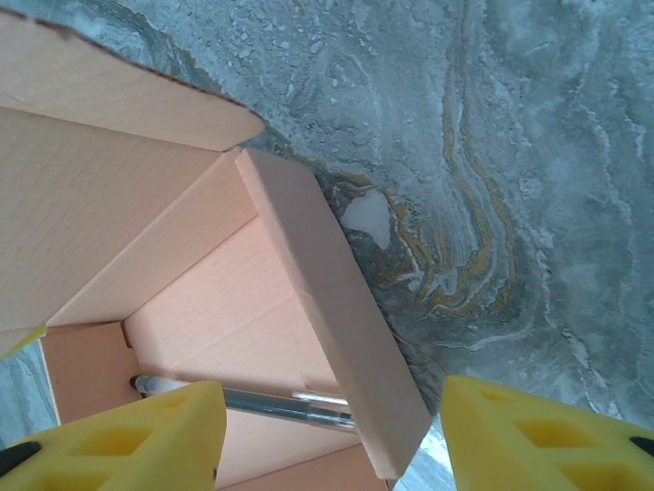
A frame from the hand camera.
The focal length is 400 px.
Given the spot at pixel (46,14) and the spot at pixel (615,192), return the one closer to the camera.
The spot at pixel (615,192) is closer.
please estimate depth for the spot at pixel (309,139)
Close to 6.3 inches.
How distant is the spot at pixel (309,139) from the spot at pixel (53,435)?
Close to 4.9 inches.
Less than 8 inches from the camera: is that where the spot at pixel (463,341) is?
yes
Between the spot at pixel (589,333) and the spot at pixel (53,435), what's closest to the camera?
Pretty sure it's the spot at pixel (53,435).
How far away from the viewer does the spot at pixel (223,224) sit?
Close to 6.1 inches.
